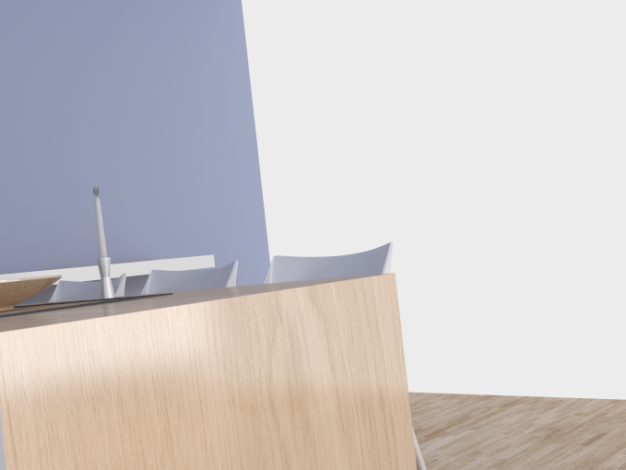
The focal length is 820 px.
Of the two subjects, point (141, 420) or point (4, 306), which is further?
point (4, 306)

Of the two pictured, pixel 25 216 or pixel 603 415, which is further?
pixel 25 216

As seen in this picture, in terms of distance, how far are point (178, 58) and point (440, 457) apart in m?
2.71

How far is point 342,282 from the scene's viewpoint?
69.0 inches

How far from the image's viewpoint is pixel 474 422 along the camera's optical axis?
3.49 m

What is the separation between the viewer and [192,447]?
1392 millimetres

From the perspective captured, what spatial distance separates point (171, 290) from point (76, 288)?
1.94 ft

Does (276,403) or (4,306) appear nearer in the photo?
(276,403)

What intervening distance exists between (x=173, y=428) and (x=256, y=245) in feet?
11.7

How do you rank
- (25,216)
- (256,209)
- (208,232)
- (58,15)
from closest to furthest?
1. (25,216)
2. (58,15)
3. (208,232)
4. (256,209)

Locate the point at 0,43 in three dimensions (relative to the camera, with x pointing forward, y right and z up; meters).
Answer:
(3.76, -1.45, 0.89)

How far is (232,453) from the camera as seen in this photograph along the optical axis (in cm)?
146

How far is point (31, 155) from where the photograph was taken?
382 centimetres

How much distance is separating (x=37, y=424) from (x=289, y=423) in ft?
1.80

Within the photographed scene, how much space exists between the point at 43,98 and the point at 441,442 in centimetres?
243

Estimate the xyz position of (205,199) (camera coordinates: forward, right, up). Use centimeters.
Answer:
(464, -61, 20)

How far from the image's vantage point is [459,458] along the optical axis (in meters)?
2.94

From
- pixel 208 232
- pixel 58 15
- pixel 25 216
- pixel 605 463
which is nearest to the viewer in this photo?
pixel 605 463

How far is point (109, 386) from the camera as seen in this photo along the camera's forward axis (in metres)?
1.28

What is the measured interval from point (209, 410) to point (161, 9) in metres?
3.53

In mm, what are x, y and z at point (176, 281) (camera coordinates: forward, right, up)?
(2819, -474, -162)

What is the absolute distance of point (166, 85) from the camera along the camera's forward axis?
14.8 feet

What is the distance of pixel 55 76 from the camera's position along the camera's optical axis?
3965 millimetres
